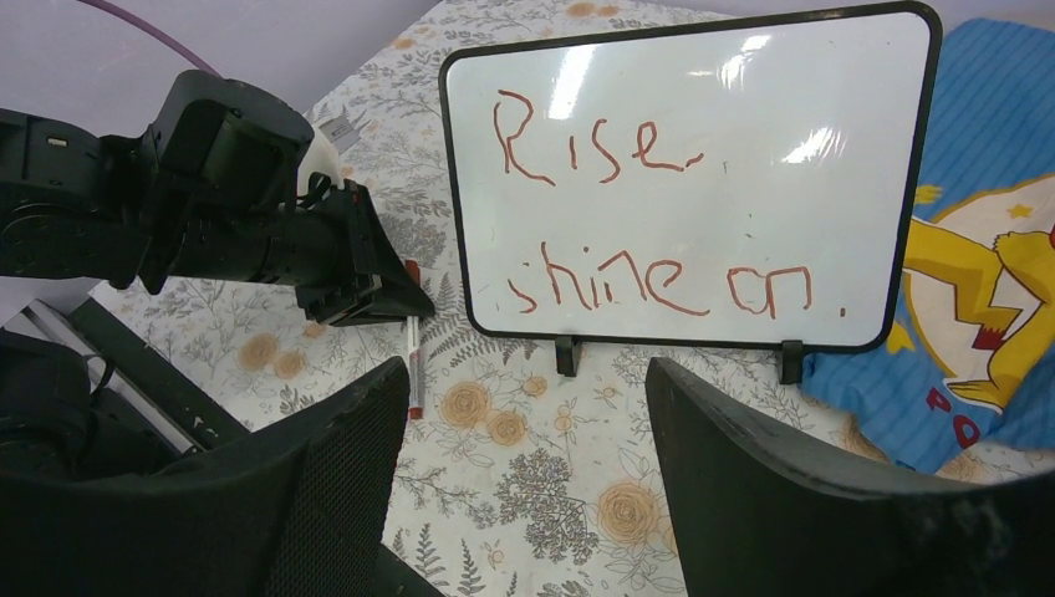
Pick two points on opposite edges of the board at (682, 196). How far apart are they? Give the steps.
True size: about 29.7 cm
Edge pixels: (455, 221), (915, 172)
Size in pixels = sqrt((915 - 455)^2 + (221 - 172)^2) = 463 px
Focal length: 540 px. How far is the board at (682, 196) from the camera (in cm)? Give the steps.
Distance = focal length * true size / size in pixels = 540 * 29.7 / 463 = 34.6 cm
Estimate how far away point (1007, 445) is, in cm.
33.3
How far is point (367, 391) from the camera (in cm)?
11.3
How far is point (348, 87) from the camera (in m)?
0.734
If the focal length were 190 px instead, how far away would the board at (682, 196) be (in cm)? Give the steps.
Distance = focal length * true size / size in pixels = 190 * 29.7 / 463 = 12.2 cm
